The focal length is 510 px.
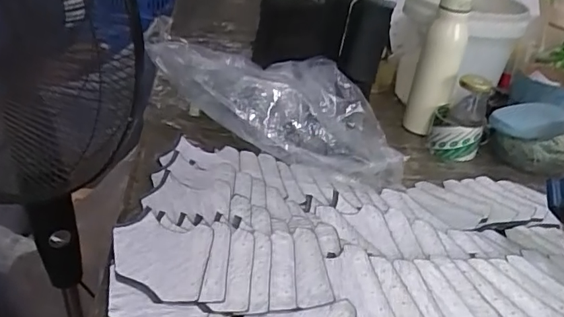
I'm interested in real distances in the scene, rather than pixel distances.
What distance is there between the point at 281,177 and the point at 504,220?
0.972 ft

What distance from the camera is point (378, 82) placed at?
1.00m

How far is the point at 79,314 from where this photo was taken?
862 mm

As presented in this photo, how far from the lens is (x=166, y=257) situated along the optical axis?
0.52 m

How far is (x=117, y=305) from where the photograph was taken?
0.47 meters

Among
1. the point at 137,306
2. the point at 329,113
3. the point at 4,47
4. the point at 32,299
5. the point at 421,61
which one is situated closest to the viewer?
the point at 137,306

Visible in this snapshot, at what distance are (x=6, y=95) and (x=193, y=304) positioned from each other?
1.076 feet

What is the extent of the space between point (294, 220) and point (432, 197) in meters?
0.22

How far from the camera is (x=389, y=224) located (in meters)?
0.61

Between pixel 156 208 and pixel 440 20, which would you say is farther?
pixel 440 20

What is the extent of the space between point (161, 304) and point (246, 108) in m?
0.28

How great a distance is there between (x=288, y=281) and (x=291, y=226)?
0.08 metres

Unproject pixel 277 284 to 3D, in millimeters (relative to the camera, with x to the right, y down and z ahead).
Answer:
(-4, 125, 502)

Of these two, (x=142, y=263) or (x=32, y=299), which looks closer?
(x=142, y=263)

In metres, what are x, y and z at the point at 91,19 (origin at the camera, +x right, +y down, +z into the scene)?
(-0.221, -0.161, 0.591)

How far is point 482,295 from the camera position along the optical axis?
0.52 meters

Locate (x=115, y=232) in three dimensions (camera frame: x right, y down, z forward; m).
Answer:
(-0.178, 0.079, 0.546)

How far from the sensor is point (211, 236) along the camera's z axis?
1.803 ft

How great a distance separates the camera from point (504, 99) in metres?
0.89

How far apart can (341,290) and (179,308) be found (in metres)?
0.16

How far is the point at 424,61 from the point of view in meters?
0.80

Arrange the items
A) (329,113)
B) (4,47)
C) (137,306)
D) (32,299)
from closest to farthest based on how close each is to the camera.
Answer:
(137,306), (4,47), (329,113), (32,299)

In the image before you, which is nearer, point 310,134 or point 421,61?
point 310,134
